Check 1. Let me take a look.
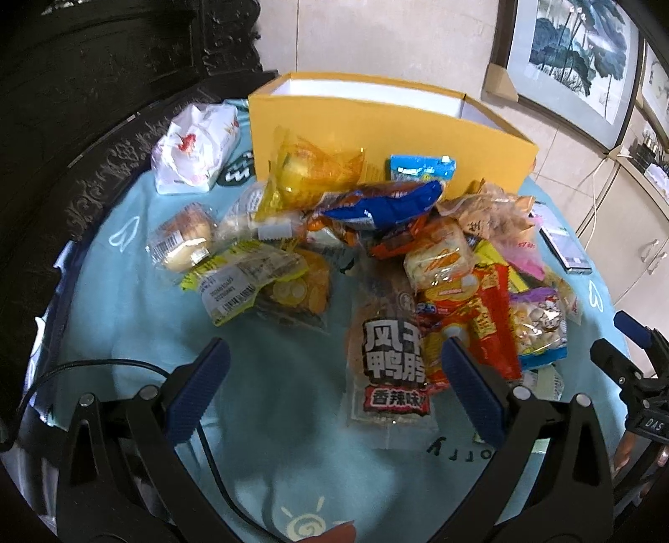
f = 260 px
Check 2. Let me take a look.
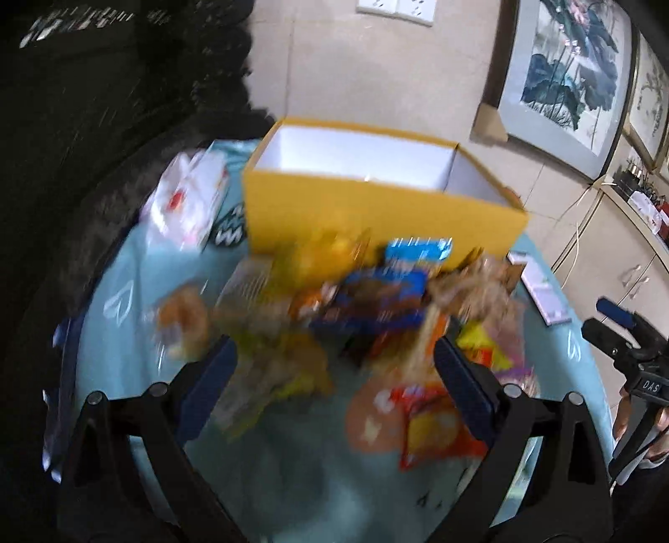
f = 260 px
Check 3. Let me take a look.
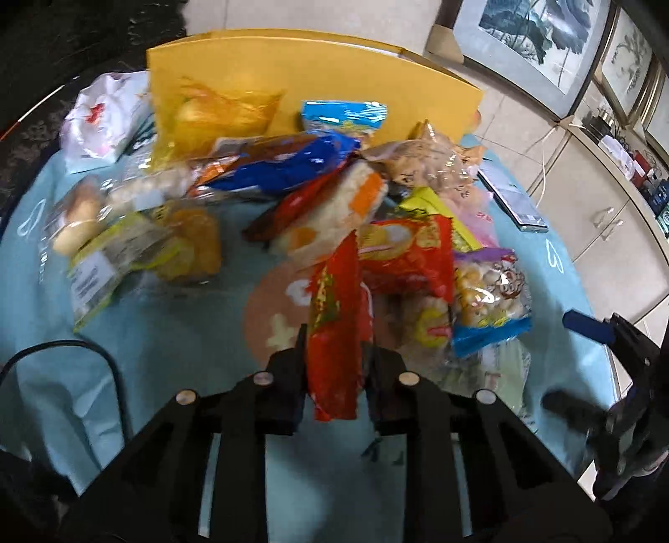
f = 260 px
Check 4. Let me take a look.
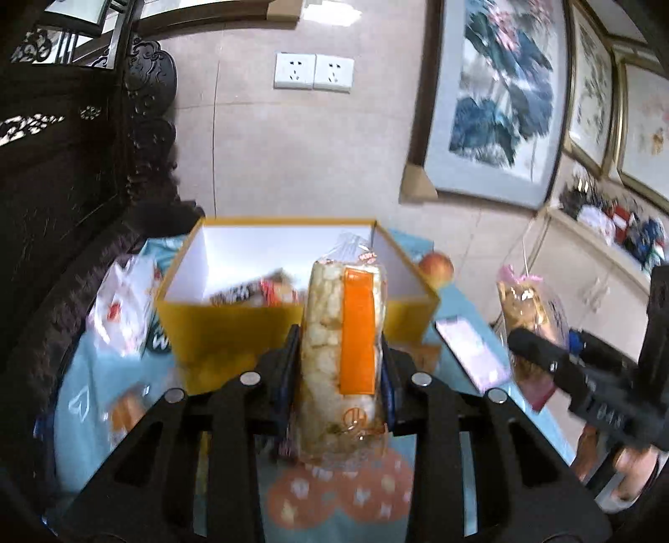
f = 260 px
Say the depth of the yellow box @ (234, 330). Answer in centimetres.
25.0 centimeters
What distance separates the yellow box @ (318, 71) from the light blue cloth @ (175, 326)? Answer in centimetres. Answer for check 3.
21.6 centimeters
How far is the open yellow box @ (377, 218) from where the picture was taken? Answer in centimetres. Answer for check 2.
24.7 centimeters
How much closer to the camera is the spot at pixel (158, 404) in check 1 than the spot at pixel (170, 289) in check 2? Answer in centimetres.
19.8 centimeters
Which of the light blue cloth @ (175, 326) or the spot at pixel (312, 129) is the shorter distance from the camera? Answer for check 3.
The light blue cloth @ (175, 326)
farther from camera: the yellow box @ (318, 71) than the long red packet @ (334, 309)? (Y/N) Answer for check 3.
Y
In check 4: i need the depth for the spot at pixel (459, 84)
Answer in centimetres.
47.6 centimeters
